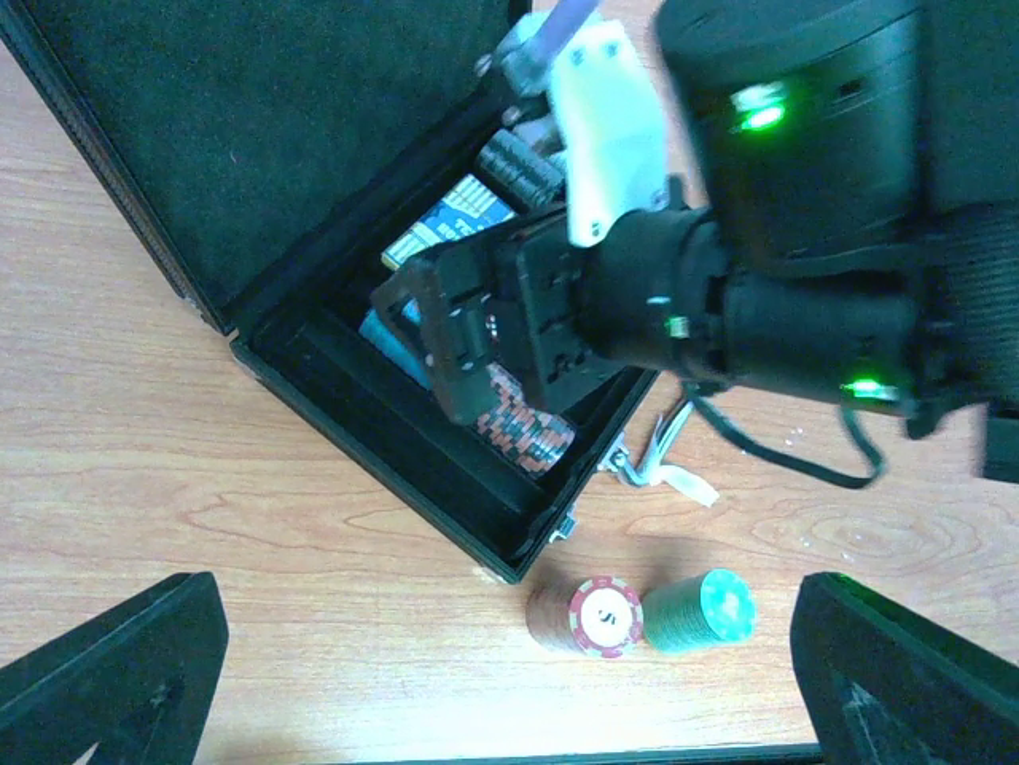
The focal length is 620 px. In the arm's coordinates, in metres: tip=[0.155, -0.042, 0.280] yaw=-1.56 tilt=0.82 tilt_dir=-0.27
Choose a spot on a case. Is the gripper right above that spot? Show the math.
Case: pixel (266, 139)
Where the gripper would land: (367, 607)
Offset right in the picture ≈ -0.072 m
Offset up in the picture ≈ 0.212 m
Picture right, in the arm's axes = (cos(yaw), sin(yaw)) = (cos(-1.56), sin(-1.56)) = (0.011, -1.000)
Picture up, in the arm's axes = (-sin(yaw), cos(yaw)) = (1.000, 0.011)
Move = offset right × picture right + offset up × picture up = -0.072 × (0.011, -1.000) + 0.212 × (1.000, 0.011) = (0.211, 0.074) m
Goal = tip + move = (0.155, -0.042) + (0.211, 0.074) = (0.366, 0.032) m
Length of the move = √(0.211² + 0.074²) = 0.224 m
Lined up (within 0.02 m)? 0.224 ≥ 0.02, so no
